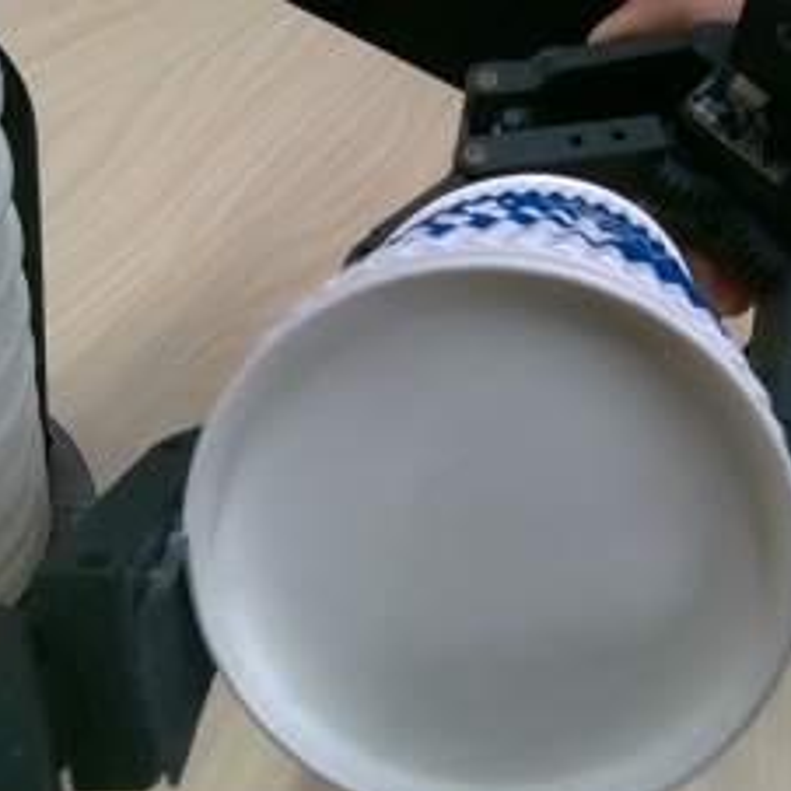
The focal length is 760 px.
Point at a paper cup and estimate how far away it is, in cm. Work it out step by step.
Position in the image: (495, 523)
Edge pixels: (234, 690), (751, 374)
Size in pixels = sqrt((751 - 234)^2 + (690 - 374)^2) = 606 px
True size ≈ 6.0 cm
Distance from the camera = focal length * true size / size in pixels = 760 * 6.0 / 606 = 7.5 cm
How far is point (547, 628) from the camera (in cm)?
7.8
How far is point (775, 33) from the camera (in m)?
0.160
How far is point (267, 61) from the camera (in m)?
0.417
